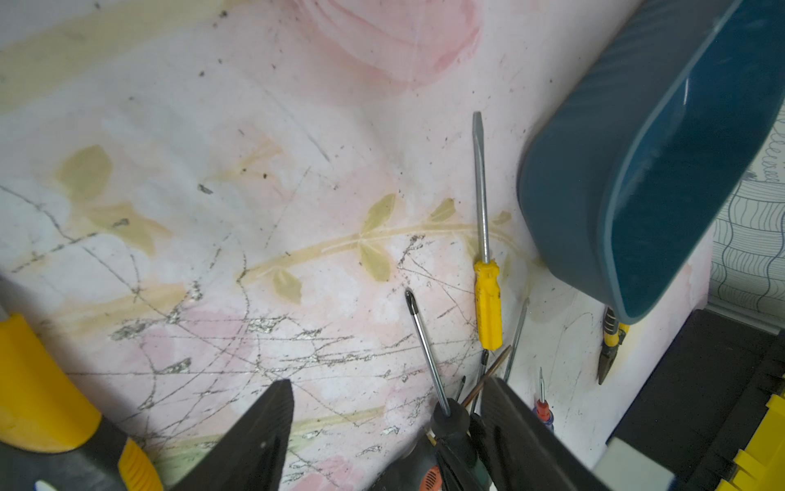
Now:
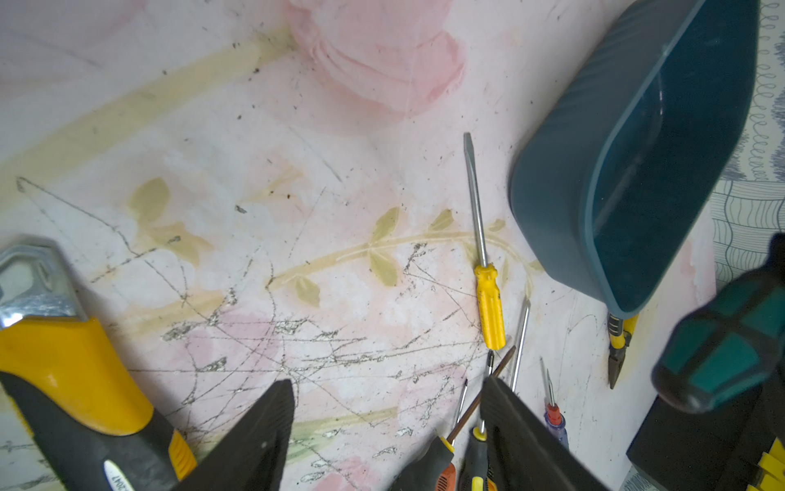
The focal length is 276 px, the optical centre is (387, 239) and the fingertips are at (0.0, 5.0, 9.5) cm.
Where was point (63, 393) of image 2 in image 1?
out of view
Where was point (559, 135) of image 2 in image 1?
[581, 120]
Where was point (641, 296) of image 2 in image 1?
[648, 300]
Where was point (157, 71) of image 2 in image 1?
[87, 4]
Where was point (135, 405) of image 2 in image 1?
[75, 416]
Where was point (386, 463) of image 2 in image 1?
[370, 461]
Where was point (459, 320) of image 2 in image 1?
[454, 318]
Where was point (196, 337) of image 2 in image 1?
[153, 336]
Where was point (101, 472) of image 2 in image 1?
out of view
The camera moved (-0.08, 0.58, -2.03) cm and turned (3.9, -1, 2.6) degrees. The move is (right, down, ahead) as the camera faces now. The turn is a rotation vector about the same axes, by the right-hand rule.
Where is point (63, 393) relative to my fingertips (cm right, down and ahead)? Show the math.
In image 1: out of view, so can't triangulate
Depth by eye ≈ 10.2 cm
Right of the camera ≈ -12.0 cm
Down from the camera ≈ 5.3 cm
From the fingertips = (right, down, depth) − fingertips = (-12.0, 5.3, 10.2) − (0.0, 5.0, 9.5) = (-12.0, 0.3, 0.7) cm
Between the fingers? no
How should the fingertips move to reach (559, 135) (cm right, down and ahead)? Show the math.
In image 1: (581, 120)
Lens distortion: small
Without the rotation = (581, 120) rotated by (-3.9, 1, -2.6) degrees = (578, 132)
Disparity in x = 578 − 559 = 19 px
Pixels from centre = 578 − 387 = 191 px
Depth = (focal length × move right − pixels from centre × move ahead) / disparity = (276 × (-0.08) − 191 × (-2.03)) / 19 = (-22.08 − (-387.73)) / 19 = 365.65 / 19 = 19.2 cm
Right of the camera ≈ 11.9 cm
Down from the camera ≈ -6.9 cm
From the fingertips = (right, down, depth) − fingertips = (11.9, -6.9, 19.2) − (0.0, 5.0, 9.5) = (11.9, -11.9, 9.7) cm
Between the fingers? no
